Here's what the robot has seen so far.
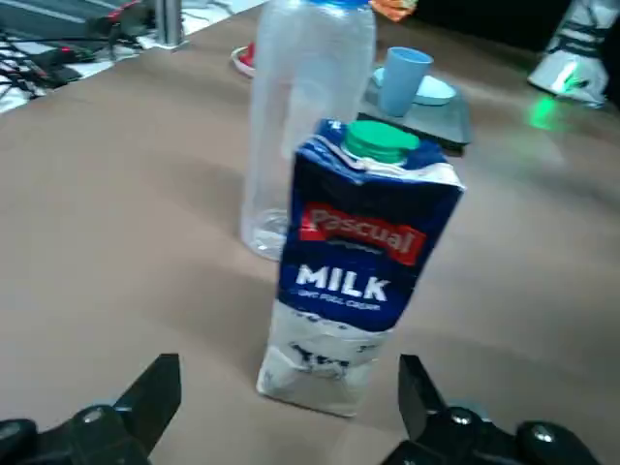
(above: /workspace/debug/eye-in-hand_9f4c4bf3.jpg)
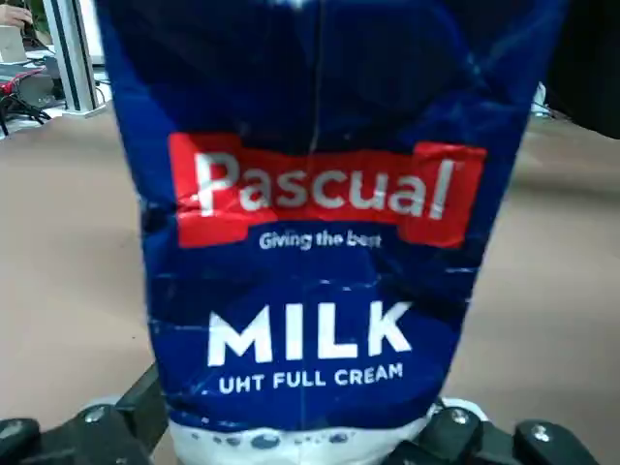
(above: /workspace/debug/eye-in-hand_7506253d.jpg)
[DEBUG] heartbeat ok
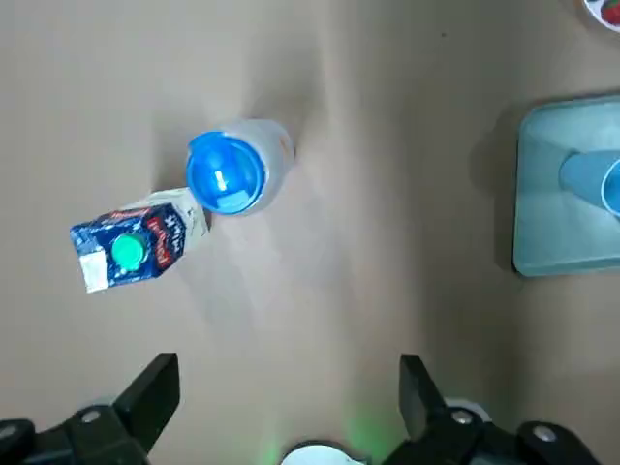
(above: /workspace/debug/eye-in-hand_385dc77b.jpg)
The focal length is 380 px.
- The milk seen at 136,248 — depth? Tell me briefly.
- 373 mm.
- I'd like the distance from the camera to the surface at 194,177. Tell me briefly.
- I'd estimate 298 mm.
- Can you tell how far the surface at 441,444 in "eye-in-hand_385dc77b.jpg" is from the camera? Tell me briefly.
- The depth is 83 mm.
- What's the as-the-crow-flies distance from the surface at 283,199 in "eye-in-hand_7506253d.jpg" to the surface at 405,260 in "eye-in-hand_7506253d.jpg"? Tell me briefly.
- roughly 26 mm
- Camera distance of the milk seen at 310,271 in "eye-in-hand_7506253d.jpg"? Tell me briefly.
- I'd estimate 69 mm.
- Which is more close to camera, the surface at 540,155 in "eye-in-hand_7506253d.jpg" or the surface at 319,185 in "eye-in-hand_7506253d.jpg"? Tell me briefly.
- Going with the surface at 319,185 in "eye-in-hand_7506253d.jpg".
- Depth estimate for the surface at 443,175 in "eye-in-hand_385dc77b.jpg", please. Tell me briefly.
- Roughly 544 mm.
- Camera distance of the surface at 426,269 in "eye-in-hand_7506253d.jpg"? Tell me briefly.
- 72 mm.
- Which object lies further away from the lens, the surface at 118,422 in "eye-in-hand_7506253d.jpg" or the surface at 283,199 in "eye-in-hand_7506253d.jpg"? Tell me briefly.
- The surface at 118,422 in "eye-in-hand_7506253d.jpg" is further away.
